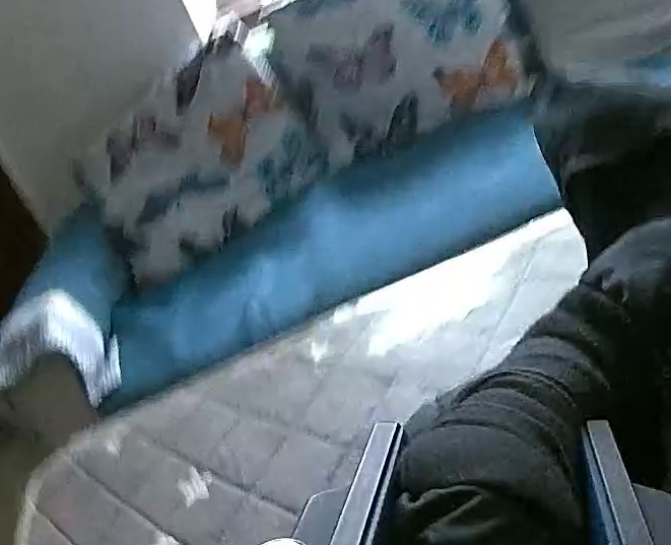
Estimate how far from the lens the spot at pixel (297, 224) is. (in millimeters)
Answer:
1712
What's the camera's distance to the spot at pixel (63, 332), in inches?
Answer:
58.7
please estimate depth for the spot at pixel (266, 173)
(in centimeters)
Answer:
184.2
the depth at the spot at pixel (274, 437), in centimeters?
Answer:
52.4
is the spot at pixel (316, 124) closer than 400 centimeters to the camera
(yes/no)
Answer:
yes
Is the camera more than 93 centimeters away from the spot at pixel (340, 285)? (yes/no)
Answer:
yes
